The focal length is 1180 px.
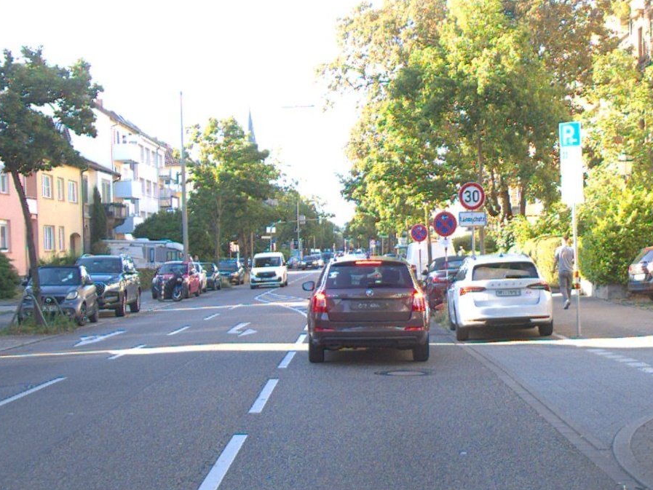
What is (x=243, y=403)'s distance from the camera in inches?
482

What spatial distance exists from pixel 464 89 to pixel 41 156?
1193cm

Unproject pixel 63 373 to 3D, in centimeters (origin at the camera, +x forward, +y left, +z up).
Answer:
(1721, 378, -177)

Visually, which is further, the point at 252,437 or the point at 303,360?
the point at 303,360

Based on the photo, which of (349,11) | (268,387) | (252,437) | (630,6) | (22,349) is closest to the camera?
(252,437)

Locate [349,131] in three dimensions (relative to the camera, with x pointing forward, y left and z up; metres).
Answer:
(49.66, -0.97, 4.58)

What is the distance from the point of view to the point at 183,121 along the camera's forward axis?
54574 mm

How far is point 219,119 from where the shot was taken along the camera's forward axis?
66.2 meters

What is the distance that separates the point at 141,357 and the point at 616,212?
17275mm

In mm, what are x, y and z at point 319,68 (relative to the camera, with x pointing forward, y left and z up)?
(50535, 298, 7199)

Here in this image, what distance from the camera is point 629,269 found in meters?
32.1

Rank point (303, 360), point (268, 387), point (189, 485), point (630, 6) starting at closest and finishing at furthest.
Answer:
point (189, 485) → point (268, 387) → point (303, 360) → point (630, 6)

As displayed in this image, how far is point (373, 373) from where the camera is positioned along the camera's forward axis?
1481 centimetres

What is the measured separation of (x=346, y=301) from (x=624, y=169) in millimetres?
18825

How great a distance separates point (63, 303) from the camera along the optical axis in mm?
31183

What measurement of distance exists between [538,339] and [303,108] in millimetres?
33530

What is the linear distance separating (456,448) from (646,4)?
48813mm

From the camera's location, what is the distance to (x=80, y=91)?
28.7m

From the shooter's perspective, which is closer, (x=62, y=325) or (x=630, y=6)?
(x=62, y=325)

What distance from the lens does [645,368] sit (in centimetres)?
1458

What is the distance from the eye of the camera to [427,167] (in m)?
40.9

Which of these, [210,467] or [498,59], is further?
[498,59]

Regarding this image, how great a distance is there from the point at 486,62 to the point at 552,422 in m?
14.8
